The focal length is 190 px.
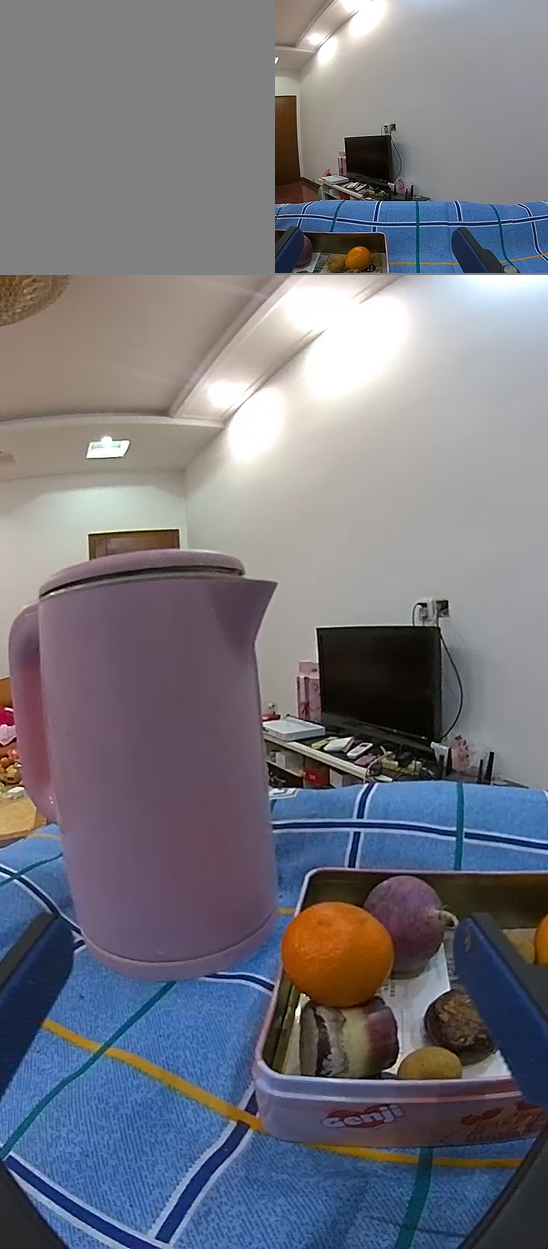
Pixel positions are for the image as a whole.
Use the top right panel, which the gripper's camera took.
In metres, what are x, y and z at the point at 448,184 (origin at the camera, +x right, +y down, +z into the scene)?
(0.306, 0.375, 1.504)

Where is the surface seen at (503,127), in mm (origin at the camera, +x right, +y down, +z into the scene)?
(635, -86, 1229)

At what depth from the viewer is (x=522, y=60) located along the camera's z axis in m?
1.100

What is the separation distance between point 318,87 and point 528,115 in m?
3.304

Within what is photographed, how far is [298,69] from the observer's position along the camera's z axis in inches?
157.59

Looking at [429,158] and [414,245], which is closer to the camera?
[414,245]

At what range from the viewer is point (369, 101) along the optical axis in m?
2.176

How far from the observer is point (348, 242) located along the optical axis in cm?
25.8

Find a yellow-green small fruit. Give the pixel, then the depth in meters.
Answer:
(336, 262), 0.218 meters

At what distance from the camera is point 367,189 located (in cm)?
173.8

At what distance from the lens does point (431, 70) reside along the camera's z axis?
1609 millimetres

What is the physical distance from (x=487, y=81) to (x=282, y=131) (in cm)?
412.8

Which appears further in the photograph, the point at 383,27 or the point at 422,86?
the point at 383,27

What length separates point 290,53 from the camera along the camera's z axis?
3.137 meters

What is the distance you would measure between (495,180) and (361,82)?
1.858m

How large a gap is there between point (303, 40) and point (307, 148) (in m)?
2.235

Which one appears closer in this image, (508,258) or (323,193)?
(508,258)

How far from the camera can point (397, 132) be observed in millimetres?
1885
